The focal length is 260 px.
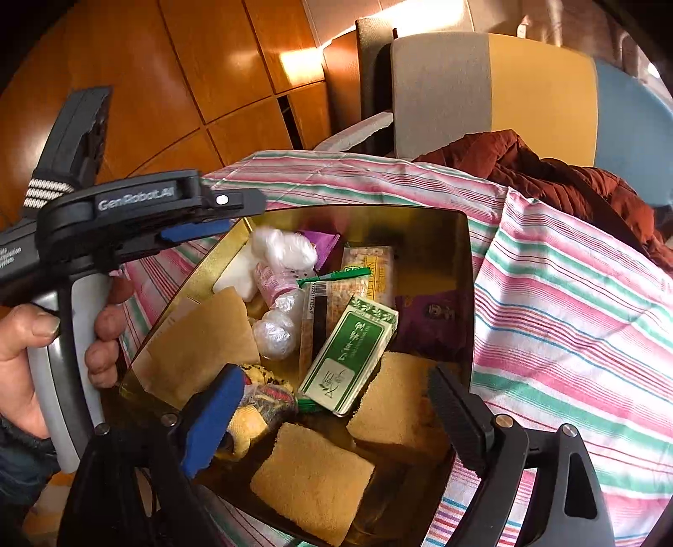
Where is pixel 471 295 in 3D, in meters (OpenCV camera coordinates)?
(0.093, 0.000, 0.160)

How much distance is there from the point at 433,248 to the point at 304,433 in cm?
21.8

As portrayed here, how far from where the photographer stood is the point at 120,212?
0.073 metres

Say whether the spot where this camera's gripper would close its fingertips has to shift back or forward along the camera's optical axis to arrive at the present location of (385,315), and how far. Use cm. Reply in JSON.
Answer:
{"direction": "forward", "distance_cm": 2.7}

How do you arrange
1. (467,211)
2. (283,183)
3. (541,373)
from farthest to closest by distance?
(283,183) > (467,211) > (541,373)

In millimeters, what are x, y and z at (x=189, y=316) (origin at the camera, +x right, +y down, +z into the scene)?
(-103, 15, 161)

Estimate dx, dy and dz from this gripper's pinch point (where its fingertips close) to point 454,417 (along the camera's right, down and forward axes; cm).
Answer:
(4.1, 0.7, -5.2)

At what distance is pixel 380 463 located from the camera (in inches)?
5.98

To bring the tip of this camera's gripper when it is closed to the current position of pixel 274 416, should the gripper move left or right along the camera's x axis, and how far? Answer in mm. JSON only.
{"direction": "left", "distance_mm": 41}

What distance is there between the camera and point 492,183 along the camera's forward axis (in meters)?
0.331

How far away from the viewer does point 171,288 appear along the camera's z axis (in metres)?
0.349

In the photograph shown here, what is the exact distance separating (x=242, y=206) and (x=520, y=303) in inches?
9.84

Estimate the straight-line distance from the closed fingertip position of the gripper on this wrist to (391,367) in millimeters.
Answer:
49

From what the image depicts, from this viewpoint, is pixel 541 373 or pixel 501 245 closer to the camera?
pixel 541 373

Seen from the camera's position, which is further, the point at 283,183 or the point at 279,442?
the point at 283,183

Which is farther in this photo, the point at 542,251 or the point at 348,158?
the point at 348,158

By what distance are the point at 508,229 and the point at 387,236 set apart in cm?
16.3

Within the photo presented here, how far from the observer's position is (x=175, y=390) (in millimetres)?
141

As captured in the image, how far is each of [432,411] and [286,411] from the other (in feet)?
0.305

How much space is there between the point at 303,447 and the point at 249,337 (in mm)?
81

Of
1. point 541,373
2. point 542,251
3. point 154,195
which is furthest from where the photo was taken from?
point 542,251

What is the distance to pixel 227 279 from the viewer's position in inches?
11.51

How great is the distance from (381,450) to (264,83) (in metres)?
1.266

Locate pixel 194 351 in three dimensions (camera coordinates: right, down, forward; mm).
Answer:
(-93, 38, 150)

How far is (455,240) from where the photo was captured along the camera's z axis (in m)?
0.237

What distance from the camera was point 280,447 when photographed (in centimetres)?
13.0

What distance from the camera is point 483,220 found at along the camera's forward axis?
27.9cm
